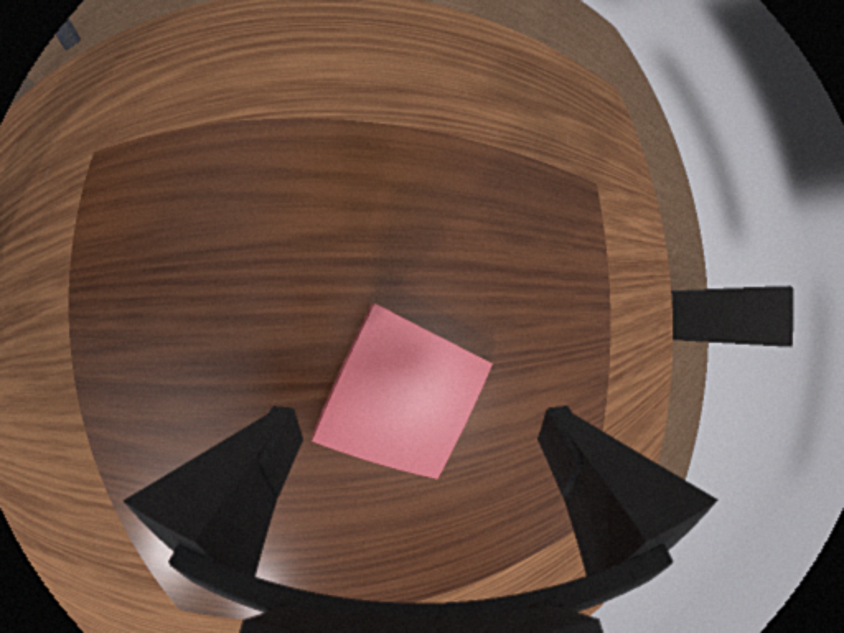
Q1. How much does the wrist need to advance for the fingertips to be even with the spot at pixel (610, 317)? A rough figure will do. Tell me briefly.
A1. Approximately 12 cm.

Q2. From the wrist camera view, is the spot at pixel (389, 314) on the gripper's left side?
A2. yes

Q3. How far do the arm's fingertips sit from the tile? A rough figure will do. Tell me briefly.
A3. About 5 cm.

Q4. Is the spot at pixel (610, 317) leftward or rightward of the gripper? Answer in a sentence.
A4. I'm going with right.

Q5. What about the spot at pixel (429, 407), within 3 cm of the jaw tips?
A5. no

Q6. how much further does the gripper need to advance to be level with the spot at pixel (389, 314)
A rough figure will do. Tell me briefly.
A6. 5 cm along the approach axis.

